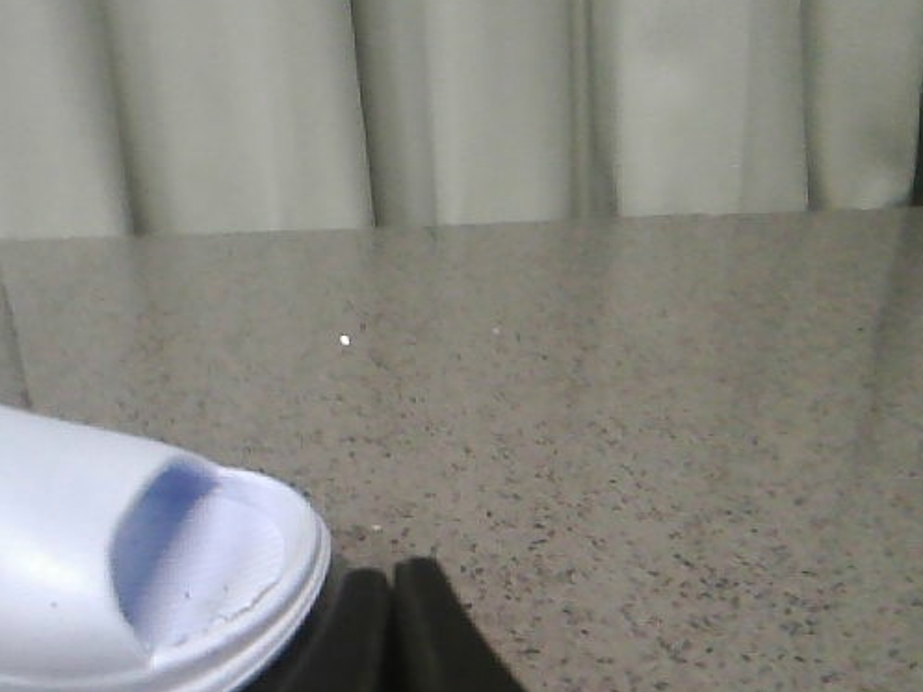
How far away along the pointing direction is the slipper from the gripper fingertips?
82mm.
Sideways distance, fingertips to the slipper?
85mm left.
